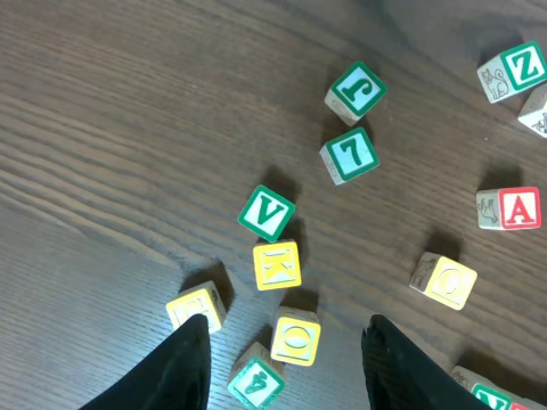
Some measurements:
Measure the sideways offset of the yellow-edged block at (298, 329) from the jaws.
right by 0.4 inches

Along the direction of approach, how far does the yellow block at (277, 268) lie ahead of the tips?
~5.4 inches

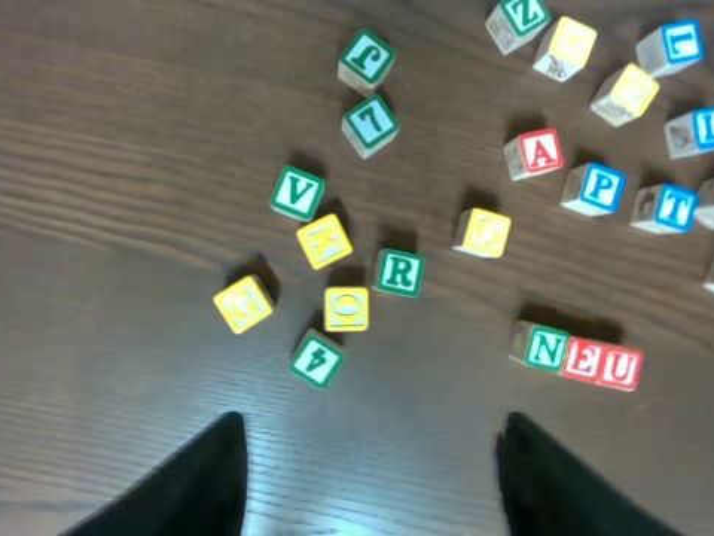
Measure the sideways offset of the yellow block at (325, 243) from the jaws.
left by 1.2 inches

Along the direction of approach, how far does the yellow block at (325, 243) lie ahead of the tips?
~9.4 inches

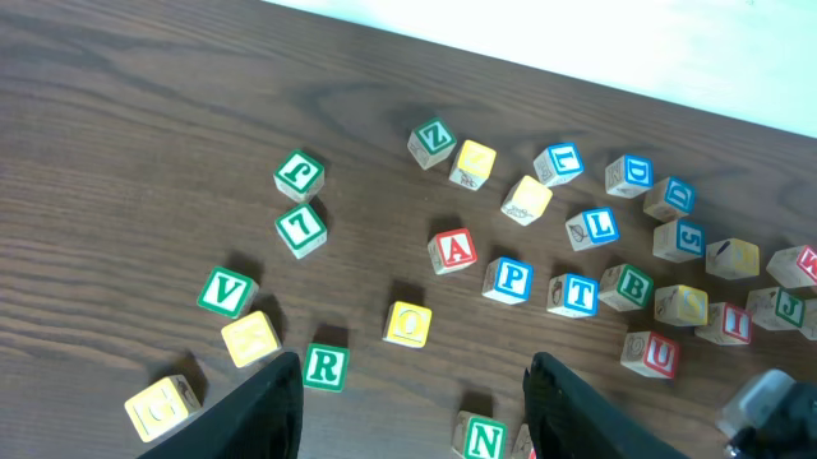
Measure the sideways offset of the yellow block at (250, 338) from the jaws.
left by 4.5 inches

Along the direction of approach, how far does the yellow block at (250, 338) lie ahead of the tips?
~6.2 inches

